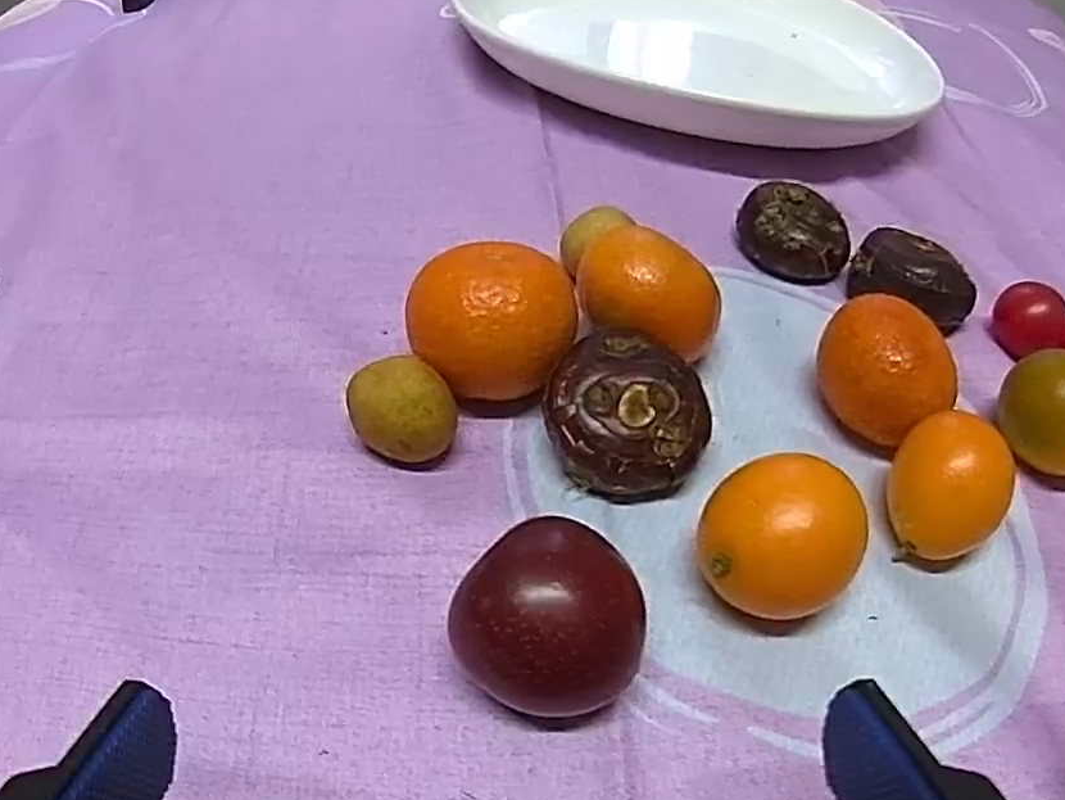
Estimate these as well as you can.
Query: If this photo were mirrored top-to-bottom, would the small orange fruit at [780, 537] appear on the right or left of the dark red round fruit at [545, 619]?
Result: Right
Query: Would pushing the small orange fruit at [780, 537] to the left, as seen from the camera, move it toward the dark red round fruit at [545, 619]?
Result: Yes
